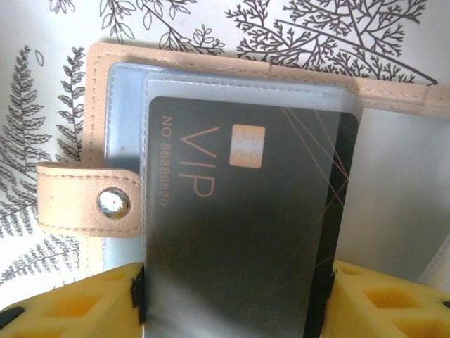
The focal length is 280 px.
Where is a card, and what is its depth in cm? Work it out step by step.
Position in the image: (247, 179)
Opposite edges: (146, 216), (339, 226)
Apparent size = sqrt((339 - 146)**2 + (226 - 216)**2) = 193 px
Physical size ~ 5.4 cm
Distance from the camera = focal length * physical size / apparent size = 280 * 5.4 / 193 = 7.8 cm
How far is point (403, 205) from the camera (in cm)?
8.6
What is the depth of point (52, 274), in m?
0.110
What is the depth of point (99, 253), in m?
0.105
